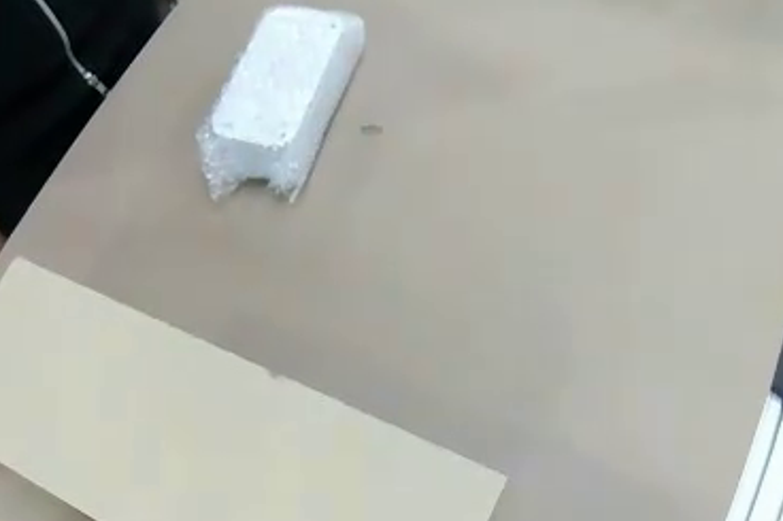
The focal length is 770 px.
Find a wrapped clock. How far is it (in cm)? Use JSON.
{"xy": [281, 101], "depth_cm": 55.8}
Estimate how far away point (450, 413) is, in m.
0.514
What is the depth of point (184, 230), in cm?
59.4
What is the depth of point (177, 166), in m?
0.616
